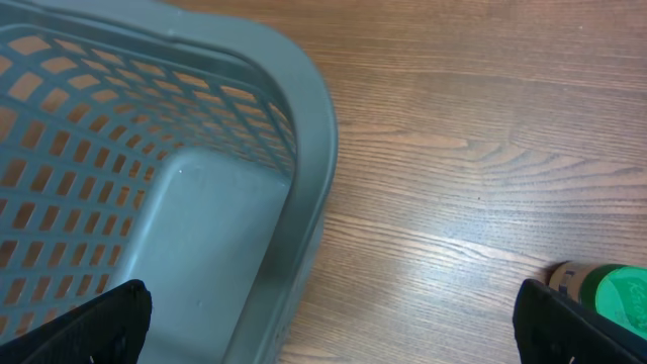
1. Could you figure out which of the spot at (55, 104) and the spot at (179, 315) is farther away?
spot at (179, 315)
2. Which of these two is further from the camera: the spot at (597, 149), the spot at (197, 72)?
spot at (597, 149)
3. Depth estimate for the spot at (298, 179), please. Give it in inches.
5
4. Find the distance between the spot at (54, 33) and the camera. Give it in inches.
9
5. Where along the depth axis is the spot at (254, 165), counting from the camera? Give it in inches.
17
